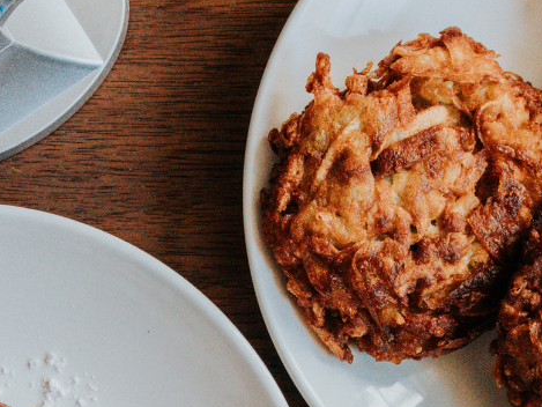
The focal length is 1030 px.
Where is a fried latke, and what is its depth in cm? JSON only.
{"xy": [410, 194], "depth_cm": 26.1}
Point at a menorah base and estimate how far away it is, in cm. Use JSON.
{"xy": [5, 82], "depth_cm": 29.0}
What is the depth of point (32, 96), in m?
0.30
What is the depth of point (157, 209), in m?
0.30
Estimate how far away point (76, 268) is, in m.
0.29
